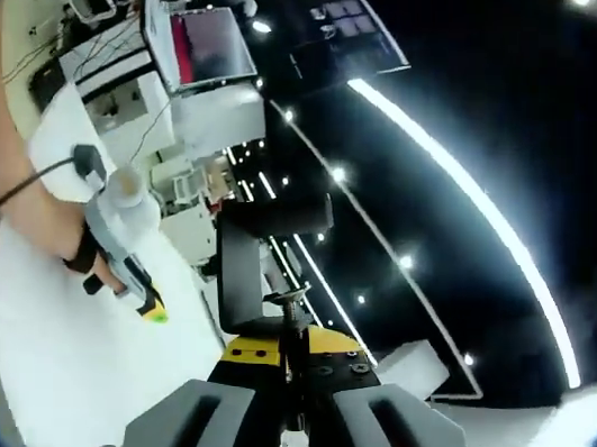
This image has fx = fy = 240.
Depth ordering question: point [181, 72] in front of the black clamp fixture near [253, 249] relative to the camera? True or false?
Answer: False
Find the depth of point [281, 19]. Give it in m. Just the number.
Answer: 0.551
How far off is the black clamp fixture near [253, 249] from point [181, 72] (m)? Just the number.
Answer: 0.621
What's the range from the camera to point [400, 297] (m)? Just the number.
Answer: 3.453
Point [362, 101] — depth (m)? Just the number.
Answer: 2.740
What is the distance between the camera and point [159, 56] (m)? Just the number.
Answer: 0.351
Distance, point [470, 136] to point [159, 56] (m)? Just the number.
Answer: 2.296
